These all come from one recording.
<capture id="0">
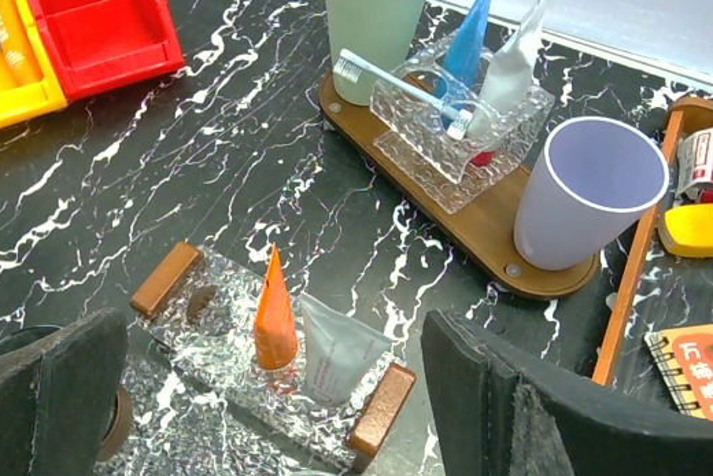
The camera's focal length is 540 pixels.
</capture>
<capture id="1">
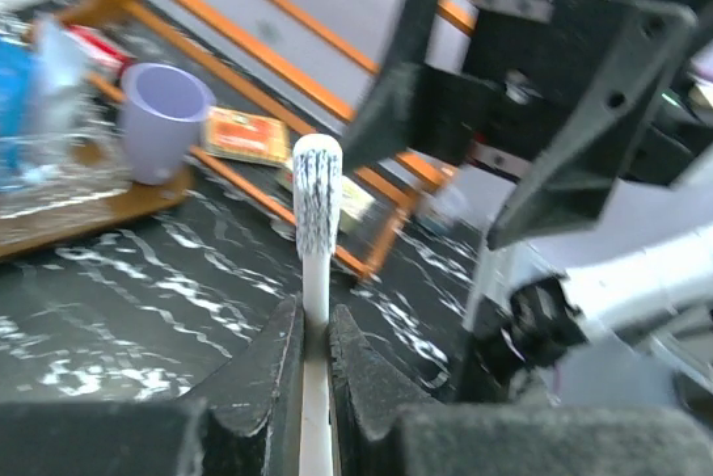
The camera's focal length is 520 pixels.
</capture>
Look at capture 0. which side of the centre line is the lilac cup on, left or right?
Right.
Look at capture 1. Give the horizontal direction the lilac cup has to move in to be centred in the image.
Right.
